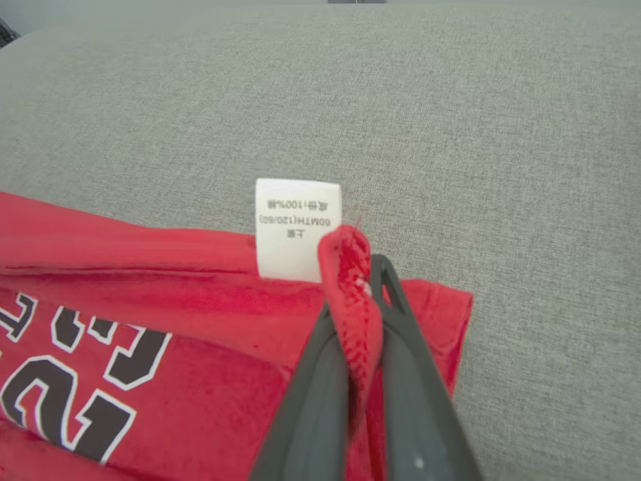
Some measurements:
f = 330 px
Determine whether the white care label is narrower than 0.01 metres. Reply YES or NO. NO
